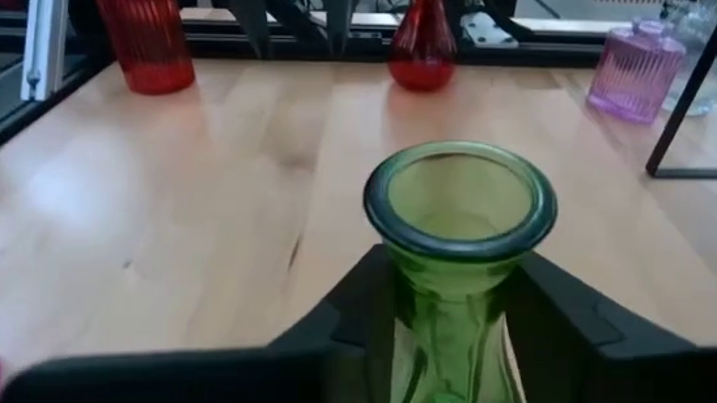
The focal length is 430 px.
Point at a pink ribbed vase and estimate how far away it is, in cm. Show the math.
Pixel: (643, 56)
Opposite edges: (618, 115), (655, 21)
Apparent size = sqrt((655 - 618)^2 + (115 - 21)^2) = 101 px
True size: about 8.4 cm
Depth = focal length * true size / apparent size = 430 * 8.4 / 101 = 35.8 cm
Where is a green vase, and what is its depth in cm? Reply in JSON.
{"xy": [459, 198], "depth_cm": 10.2}
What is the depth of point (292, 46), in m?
0.460
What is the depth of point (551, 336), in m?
0.076
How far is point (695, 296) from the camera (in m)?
0.227
